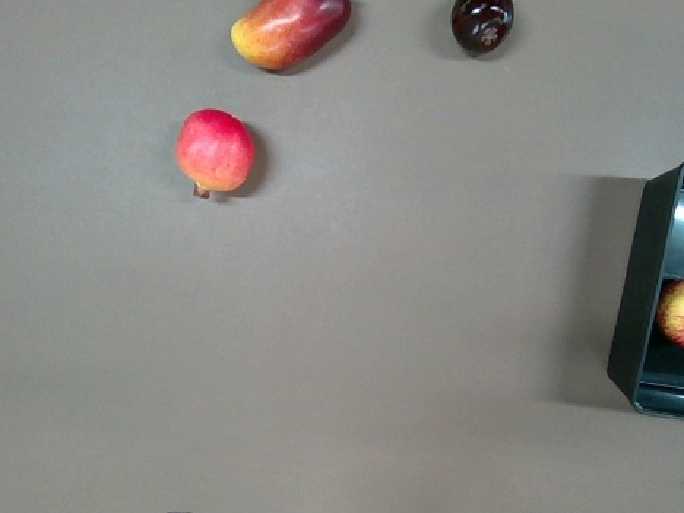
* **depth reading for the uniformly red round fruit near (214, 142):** 54.2 cm
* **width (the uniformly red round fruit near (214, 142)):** 7.5 cm
